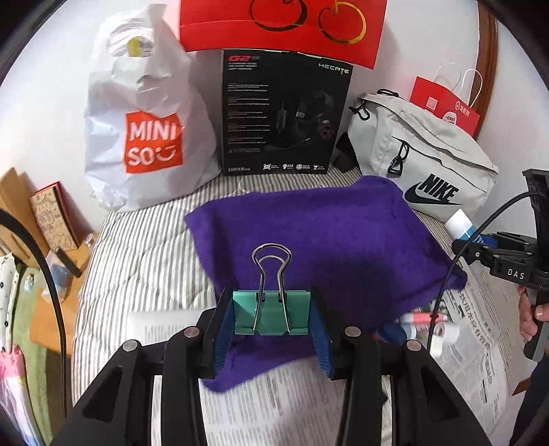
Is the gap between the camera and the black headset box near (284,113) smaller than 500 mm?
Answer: Yep.
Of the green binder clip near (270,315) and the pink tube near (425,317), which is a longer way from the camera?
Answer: The pink tube.
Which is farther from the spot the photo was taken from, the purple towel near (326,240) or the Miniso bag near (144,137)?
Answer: The purple towel.
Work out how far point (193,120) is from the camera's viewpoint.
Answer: 228 mm.
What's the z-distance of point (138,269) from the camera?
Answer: 239 mm.
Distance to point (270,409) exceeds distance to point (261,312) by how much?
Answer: 45 mm.
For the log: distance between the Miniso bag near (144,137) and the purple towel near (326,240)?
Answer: 283 mm.
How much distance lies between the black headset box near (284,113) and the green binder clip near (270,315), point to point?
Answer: 313 mm.
